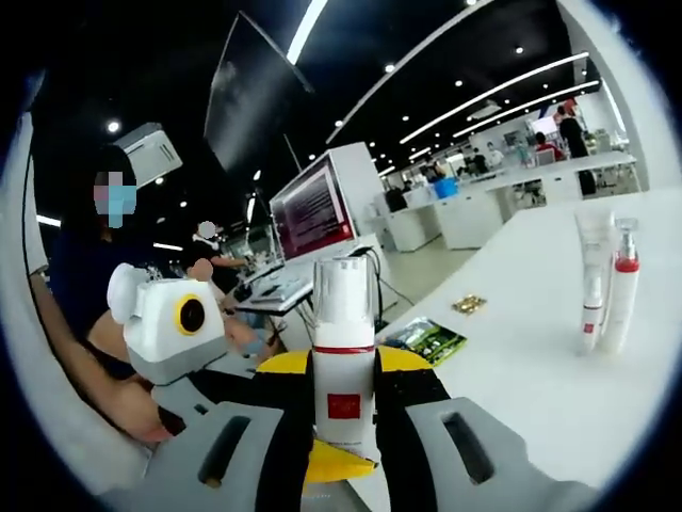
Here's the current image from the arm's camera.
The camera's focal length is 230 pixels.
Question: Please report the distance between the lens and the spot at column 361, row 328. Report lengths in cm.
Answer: 9.5cm

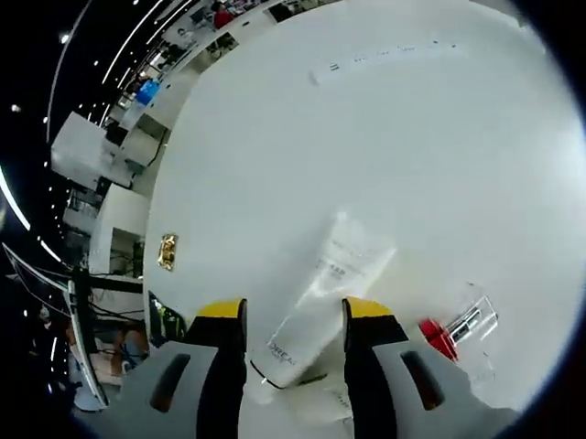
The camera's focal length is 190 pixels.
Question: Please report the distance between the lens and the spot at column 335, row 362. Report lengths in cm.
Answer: 12.6cm

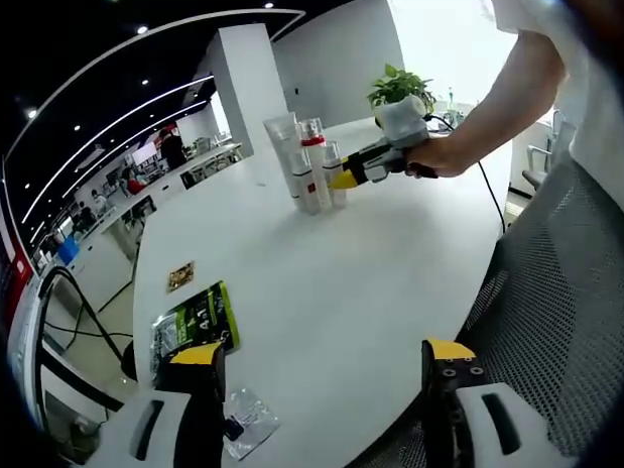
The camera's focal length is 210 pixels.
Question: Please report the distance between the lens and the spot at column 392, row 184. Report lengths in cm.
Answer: 42.1cm

